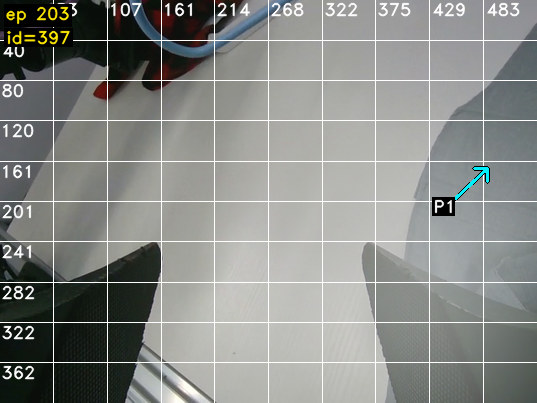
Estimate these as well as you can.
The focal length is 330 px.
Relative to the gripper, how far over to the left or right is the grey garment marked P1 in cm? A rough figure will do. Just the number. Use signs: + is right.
23
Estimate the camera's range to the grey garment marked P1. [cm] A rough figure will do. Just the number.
33
